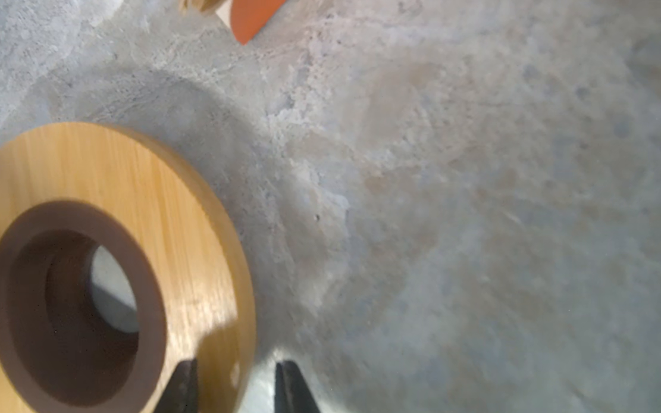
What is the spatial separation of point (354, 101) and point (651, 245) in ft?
0.226

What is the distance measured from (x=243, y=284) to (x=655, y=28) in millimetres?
103

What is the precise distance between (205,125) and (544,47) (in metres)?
0.088

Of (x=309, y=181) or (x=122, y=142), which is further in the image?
(x=309, y=181)

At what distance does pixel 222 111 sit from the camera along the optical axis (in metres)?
0.114

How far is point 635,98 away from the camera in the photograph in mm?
101

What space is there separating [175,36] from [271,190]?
0.055 metres

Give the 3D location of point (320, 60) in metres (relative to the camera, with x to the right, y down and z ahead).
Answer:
(-0.003, -0.038, 0.109)

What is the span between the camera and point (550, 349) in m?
0.111

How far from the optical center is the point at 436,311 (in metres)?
0.114

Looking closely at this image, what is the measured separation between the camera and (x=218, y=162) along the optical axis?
0.117m

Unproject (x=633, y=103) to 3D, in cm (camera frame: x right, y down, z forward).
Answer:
(6.3, -2.2, 10.1)

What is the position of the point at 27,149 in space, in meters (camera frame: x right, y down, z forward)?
(-0.084, -0.014, 0.095)

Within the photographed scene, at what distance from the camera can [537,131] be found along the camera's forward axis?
10.4 centimetres

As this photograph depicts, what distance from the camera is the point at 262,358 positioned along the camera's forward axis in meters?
0.123

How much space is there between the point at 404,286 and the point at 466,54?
0.057 meters

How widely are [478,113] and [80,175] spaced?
0.102 meters

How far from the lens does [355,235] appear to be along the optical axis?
0.114 meters

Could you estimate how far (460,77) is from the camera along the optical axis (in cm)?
10.5

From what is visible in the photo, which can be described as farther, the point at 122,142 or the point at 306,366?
the point at 306,366
